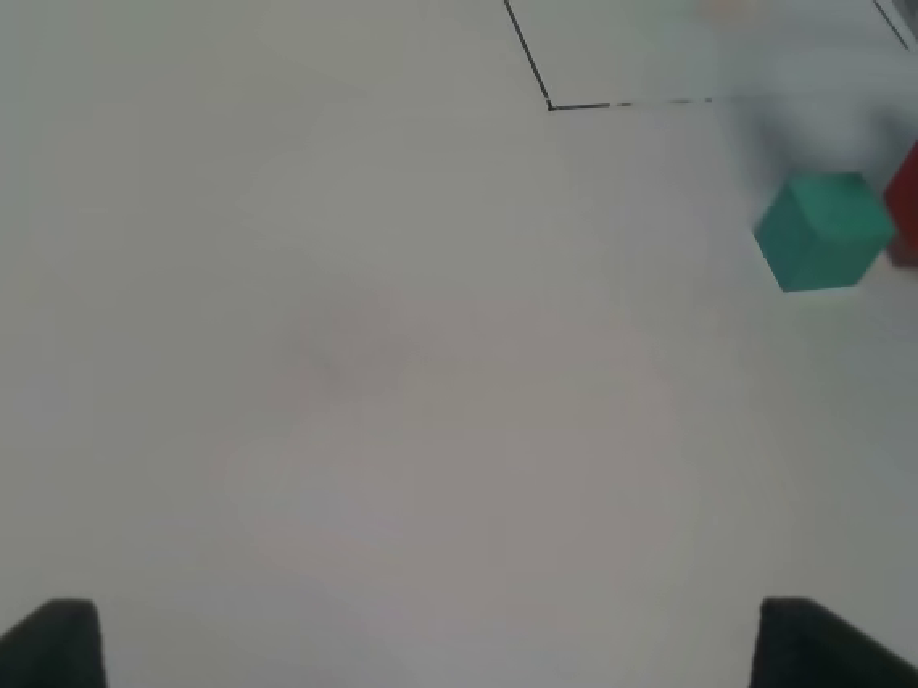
### Is the teal-green cube on the gripper's right or left side? Answer in JSON.
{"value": "right"}

### How deep is the teal-green cube relative to the fingertips, in the gripper's pointing direction in millimetres? Answer in JSON.
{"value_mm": 345}

